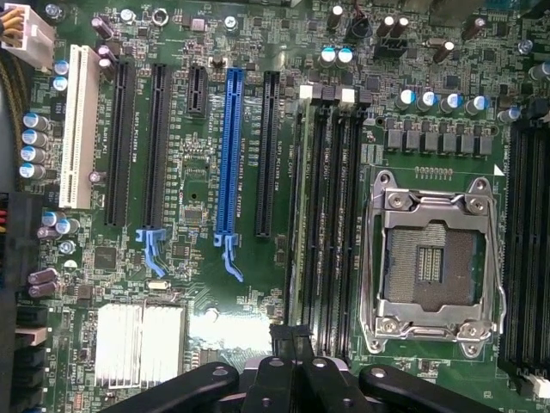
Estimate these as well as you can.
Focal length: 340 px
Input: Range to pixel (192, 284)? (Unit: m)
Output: 0.189 m
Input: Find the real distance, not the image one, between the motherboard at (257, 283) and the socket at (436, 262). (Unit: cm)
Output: 10.2 cm
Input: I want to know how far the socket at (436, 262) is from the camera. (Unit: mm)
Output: 190 mm
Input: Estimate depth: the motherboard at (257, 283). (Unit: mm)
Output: 190 mm
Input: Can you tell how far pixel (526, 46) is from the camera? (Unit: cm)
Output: 19.4 cm
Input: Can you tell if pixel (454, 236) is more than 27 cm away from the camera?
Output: no
